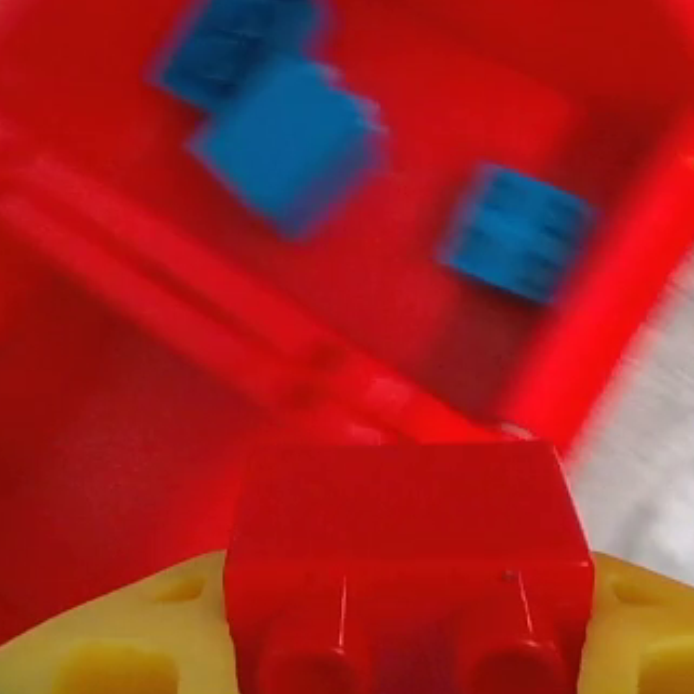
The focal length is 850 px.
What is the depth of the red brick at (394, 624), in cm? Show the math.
Actual span: about 3.1 cm
Endpoints: (230, 624), (586, 624)
Span in pixels = 586 - 230 = 356 px
Distance from the camera = focal length * actual span / span in pixels = 850 * 3.1 / 356 = 7.4 cm
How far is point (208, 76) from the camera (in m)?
0.25
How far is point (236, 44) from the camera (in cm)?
25.4
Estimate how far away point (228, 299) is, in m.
0.18
